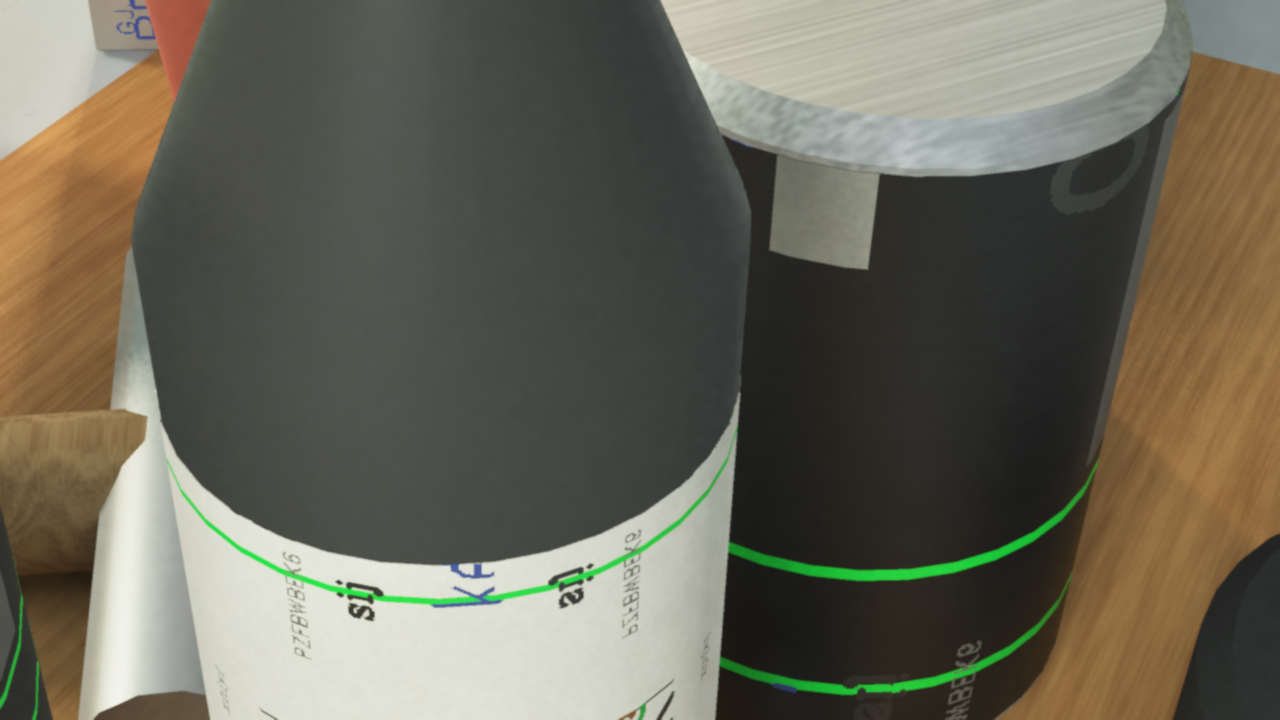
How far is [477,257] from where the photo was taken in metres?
0.156

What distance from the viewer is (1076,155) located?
22.3 centimetres

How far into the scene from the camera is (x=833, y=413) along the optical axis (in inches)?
9.55

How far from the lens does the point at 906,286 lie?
0.753 ft

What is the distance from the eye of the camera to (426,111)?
153 mm

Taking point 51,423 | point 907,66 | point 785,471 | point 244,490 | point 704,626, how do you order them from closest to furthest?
point 244,490 → point 704,626 → point 907,66 → point 785,471 → point 51,423

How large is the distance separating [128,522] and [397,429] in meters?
0.140

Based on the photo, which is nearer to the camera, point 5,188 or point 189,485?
point 189,485

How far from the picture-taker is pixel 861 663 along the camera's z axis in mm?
270

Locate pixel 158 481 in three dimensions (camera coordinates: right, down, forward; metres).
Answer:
(-0.071, 0.018, 0.293)

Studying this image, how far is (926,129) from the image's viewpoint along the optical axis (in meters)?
0.220

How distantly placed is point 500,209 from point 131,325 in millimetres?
186

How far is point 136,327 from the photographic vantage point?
32.5cm

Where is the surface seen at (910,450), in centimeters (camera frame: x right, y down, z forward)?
(3.4, 1.1, 24.6)

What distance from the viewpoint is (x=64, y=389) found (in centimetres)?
34.9

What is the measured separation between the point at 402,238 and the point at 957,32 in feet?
0.333

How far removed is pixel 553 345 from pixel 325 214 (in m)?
0.021

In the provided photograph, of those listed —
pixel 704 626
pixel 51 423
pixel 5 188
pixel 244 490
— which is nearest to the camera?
pixel 244 490

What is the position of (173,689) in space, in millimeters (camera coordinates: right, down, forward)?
(-62, 44, 262)

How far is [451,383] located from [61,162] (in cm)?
26.9

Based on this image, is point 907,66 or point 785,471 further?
point 785,471

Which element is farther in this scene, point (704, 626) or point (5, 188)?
point (5, 188)

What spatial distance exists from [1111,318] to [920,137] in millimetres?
46
